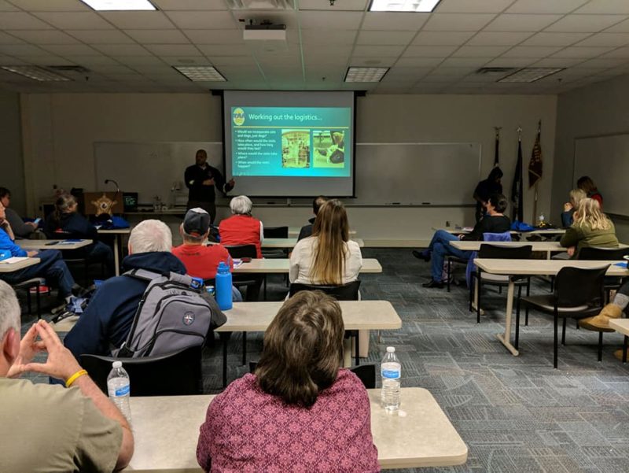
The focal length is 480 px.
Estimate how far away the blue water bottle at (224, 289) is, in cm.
283.2
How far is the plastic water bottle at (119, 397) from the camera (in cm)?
162.7
